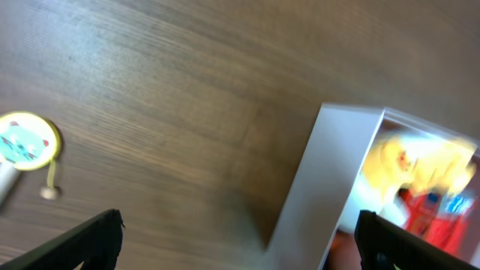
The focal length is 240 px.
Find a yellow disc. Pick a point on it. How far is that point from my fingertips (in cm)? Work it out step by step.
Where the fingertips would meet: pixel (238, 221), depth ~ 9.5 cm
Yellow disc: pixel (31, 142), depth ~ 21.4 cm
Forward = object depth - fingertip depth = 21.4 - 9.5 = 11.9 cm
Right of the fingertips ~ -18.5 cm
Down from the fingertips ~ -2.7 cm
Distance = sqrt(forward**2 + right**2 + down**2) = sqrt(11.9**2 + (-18.5)**2 + (-2.7)**2) = 22.2 cm
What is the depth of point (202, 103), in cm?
24.8
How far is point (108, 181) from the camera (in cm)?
24.2
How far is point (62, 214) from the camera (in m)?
0.238
